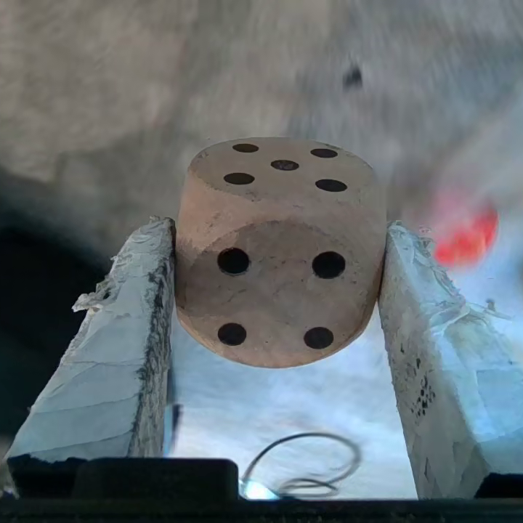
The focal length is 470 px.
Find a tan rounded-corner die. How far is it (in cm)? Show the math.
Location: (280, 242)
Edge pixels: (177, 243), (382, 262)
Size in pixels = √((382 − 177)² + (262 − 243)²) = 206 px
Real size ≈ 5.1 cm
Distance = focal length × real size / size in pixels = 470 × 5.1 / 206 = 11.6 cm
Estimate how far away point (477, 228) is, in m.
0.336
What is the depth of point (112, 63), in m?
0.346
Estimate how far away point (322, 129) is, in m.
0.353
